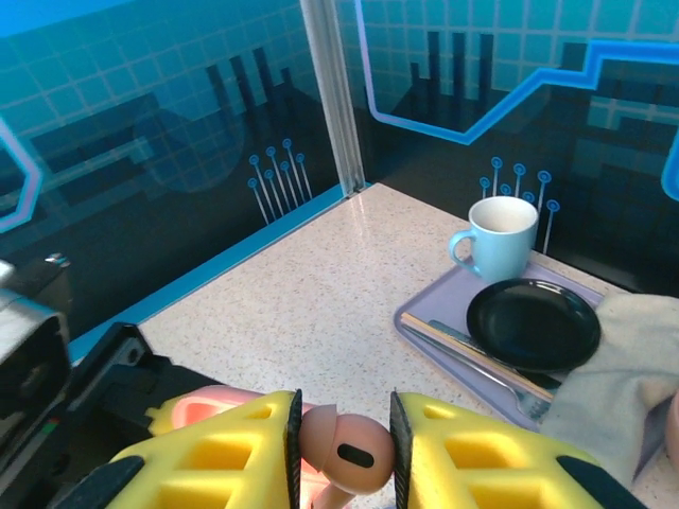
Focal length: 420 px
Compared with the pink earbud seen at [354, 454], is the tray seen at [424, 318] closer to the camera? (Y/N) Answer: N
Estimate the real-world distance between the worktop seen at [319, 286] and the pink earbud seen at [354, 454]. [metres] Roughly is fine. Answer: roughly 0.57 m
Give the depth of the worktop seen at [319, 286] relative to the camera. [metres] Roughly is fine. Answer: roughly 0.66 m
How far is the spot at pixel [595, 271] from where the picture was taken in metres? Roughly is fine. Answer: roughly 0.57 m
What's the as-the-crow-flies distance from the tray seen at [424, 318] to the spot at pixel [489, 188] in metres? Roughly is fine. Answer: roughly 0.24 m
Estimate how far from the lens the spot at pixel [476, 317] is. [metres] Roughly is fine. Answer: roughly 0.53 m
How far does the spot at pixel [489, 188] lie from the point of view of this shot in metres? Roughly is fine. Answer: roughly 0.64 m
